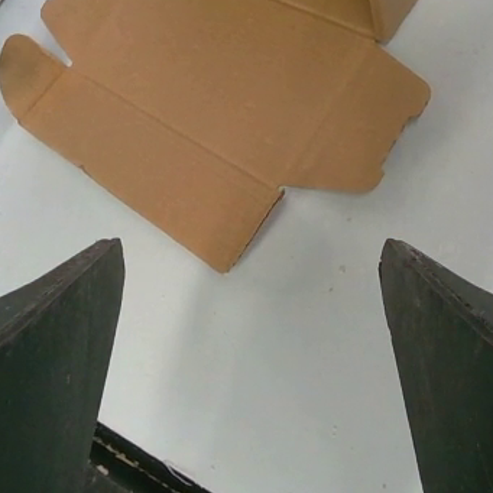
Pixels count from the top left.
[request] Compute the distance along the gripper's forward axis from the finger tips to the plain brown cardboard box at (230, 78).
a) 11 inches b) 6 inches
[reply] b) 6 inches
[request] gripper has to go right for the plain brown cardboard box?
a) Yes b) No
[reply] b) No
